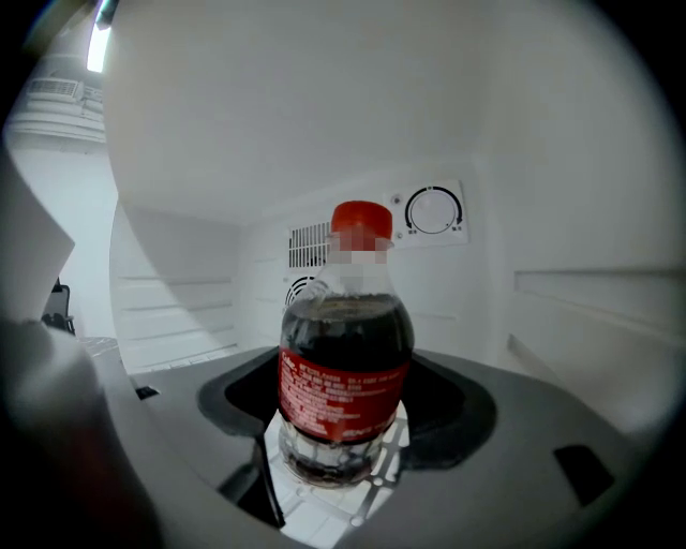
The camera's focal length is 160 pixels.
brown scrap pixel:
not visible
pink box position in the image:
no pink box visible
